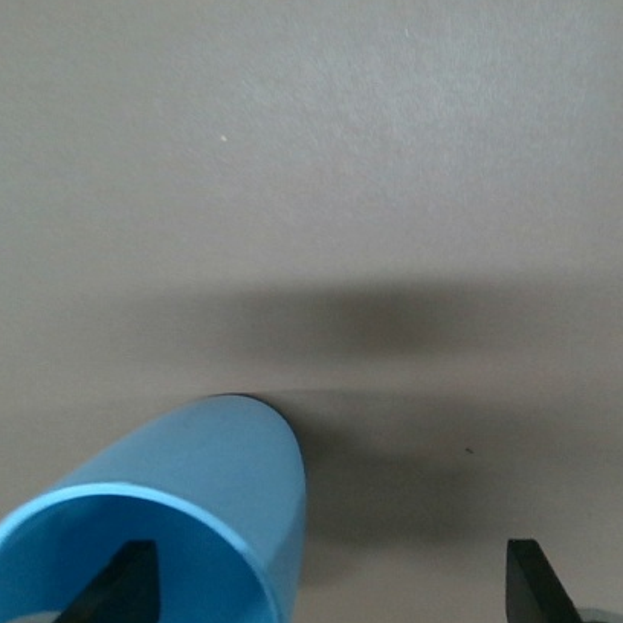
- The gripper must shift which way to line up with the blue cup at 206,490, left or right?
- Left, as far as I can tell.
